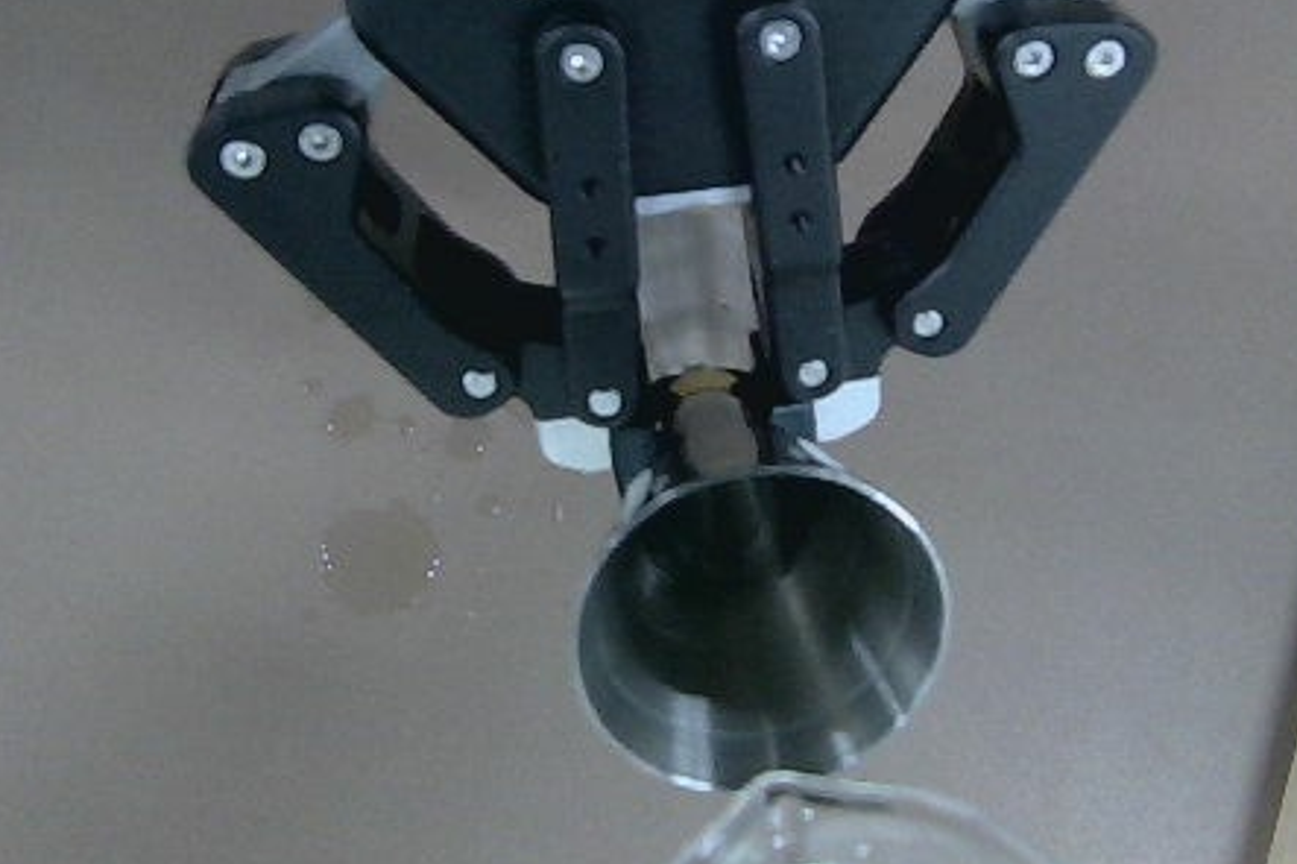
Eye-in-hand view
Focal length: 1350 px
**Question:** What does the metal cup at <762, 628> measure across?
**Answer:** ~2.1 inches

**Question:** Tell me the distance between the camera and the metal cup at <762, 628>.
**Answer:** ~8.6 inches

